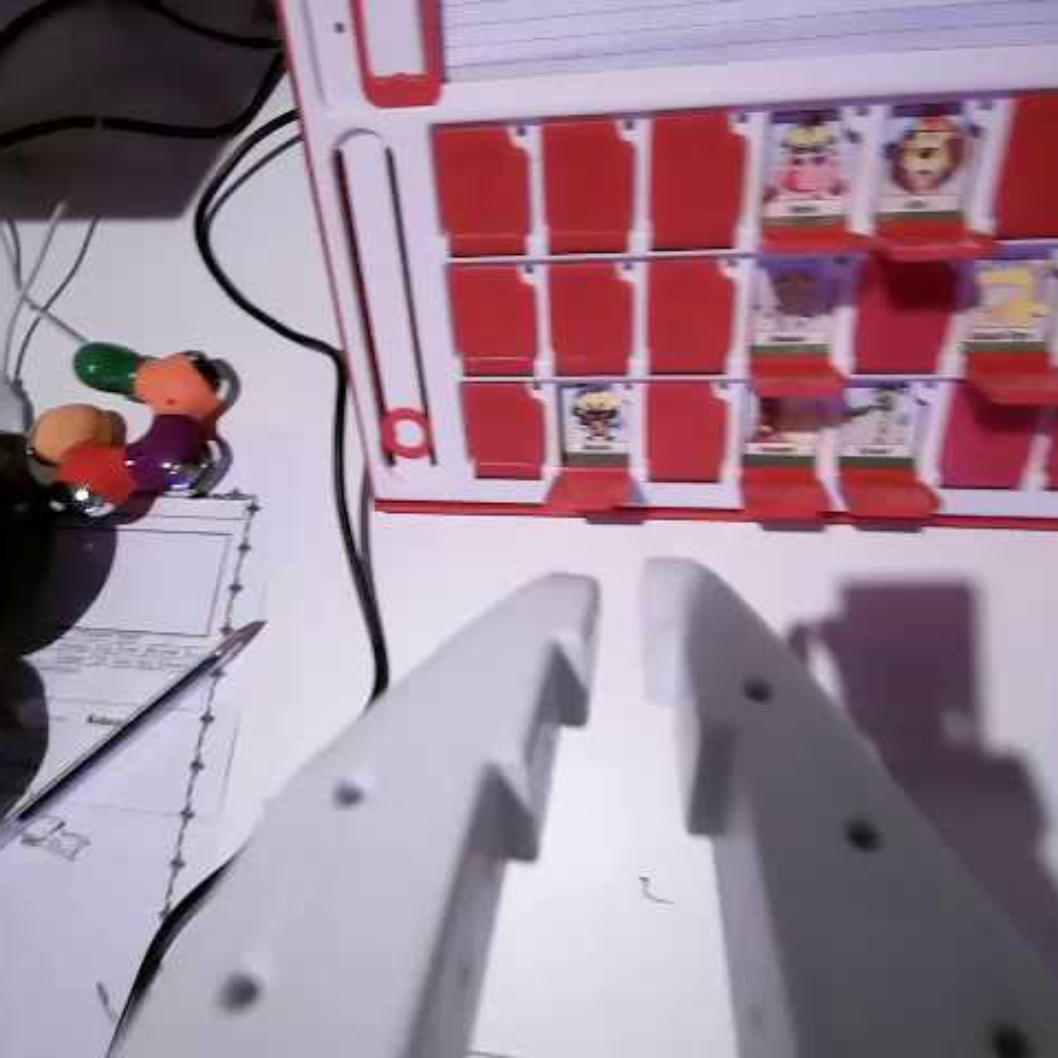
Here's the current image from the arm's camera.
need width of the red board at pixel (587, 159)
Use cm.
2.5
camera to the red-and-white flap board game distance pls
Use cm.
22.6
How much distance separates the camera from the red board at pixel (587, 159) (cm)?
22.1
